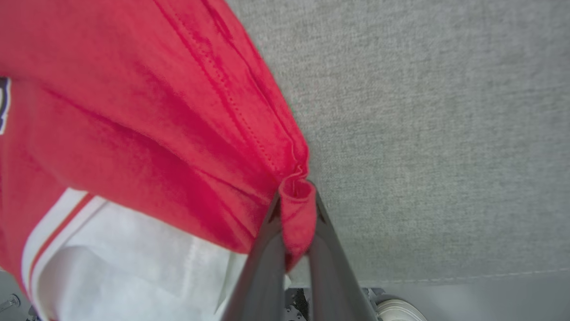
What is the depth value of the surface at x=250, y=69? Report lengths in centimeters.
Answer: Looks like 9.8 centimeters.
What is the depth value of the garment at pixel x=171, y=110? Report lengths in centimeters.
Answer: Looks like 10.3 centimeters.
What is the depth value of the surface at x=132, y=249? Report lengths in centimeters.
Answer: Looks like 10.1 centimeters.
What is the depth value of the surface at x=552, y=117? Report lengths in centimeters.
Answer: Looks like 8.7 centimeters.
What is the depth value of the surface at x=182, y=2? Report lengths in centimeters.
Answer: Looks like 9.4 centimeters.
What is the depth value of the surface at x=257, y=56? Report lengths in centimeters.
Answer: Looks like 9.7 centimeters.
